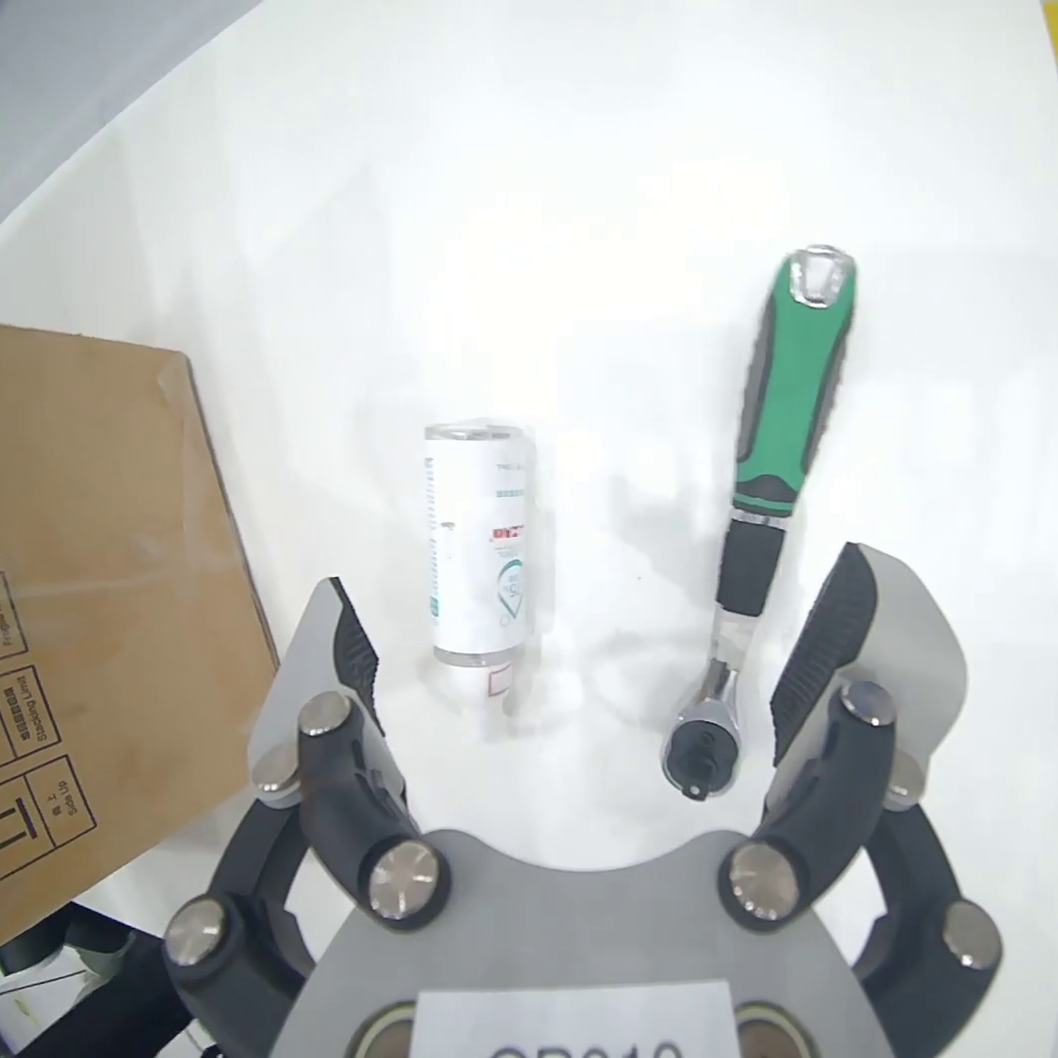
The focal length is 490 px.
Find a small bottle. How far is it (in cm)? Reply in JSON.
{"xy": [480, 542], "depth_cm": 17.9}
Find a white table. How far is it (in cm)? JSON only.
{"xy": [628, 250], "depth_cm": 18.1}
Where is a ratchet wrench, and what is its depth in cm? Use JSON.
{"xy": [771, 499], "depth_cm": 16.3}
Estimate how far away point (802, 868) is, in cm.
5.7
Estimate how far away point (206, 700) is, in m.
0.23
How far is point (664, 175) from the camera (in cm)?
17.3
